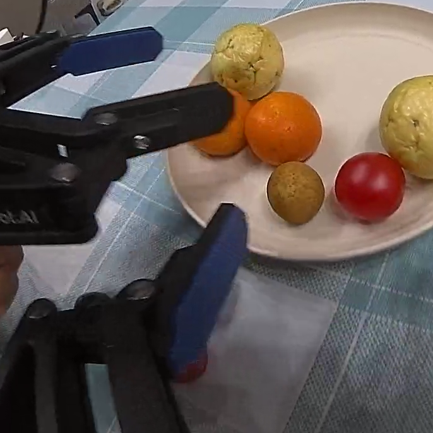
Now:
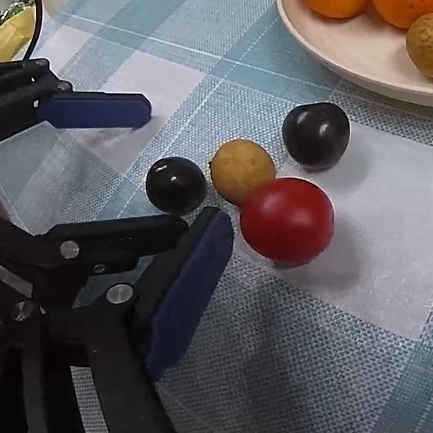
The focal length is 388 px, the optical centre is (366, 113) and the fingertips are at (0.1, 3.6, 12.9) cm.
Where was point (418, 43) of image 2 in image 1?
[274, 195]
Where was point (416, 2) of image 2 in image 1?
[279, 146]
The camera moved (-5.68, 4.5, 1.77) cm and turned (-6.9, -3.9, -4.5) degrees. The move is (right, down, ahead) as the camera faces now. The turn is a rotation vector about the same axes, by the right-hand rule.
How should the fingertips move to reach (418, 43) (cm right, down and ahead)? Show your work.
Same point in image 1: (274, 195)
Lens distortion: small
Without the rotation = (274, 195) rotated by (6.9, 3.9, 4.5) degrees = (299, 140)
Shift in x = 299 - 418 = -119 px
Pixels from centre = 299 - 366 = -67 px
Depth = (focal length * move right - pixels from centre * move ahead) / shift = (388 * (-5.68) - (-67) * 1.77) / (-119) = (-2203.84 - (-118.59)) / (-119) = -2085.25 / (-119) = 17.5 cm
Right of the camera = (x - centre x) * depth / focal length = (418 - 366) * 17.5 / 388 = 2.3 cm
Down from the camera = (y - centre y) * depth / focal length = (43 - 113) * 17.5 / 388 = -3.2 cm
From the fingertips = (right, down, depth) - fingertips = (2.3, -3.2, 17.5) - (0.1, 3.6, 12.9) = (2.2, -6.8, 4.6) cm
Is that point where the fingertips would close? no
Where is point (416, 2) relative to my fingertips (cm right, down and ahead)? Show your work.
Same point in image 1: (279, 146)
Lens distortion: small
Without the rotation = (279, 146) rotated by (6.9, 3.9, 4.5) degrees = (306, 93)
Shift in x = 306 - 416 = -110 px
Pixels from centre = 306 - 366 = -60 px
Depth = (focal length * move right - pixels from centre * move ahead) / shift = (388 * (-5.68) - (-60) * 1.77) / (-110) = (-2203.84 - (-106.2)) / (-110) = -2097.64 / (-110) = 19.1 cm
Right of the camera: about 2.6 cm
Down from the camera: about -5.7 cm
From the fingertips = (right, down, depth) - fingertips = (2.6, -5.7, 19.1) - (0.1, 3.6, 12.9) = (2.5, -9.3, 6.2) cm
Is that point where the fingertips would close? no
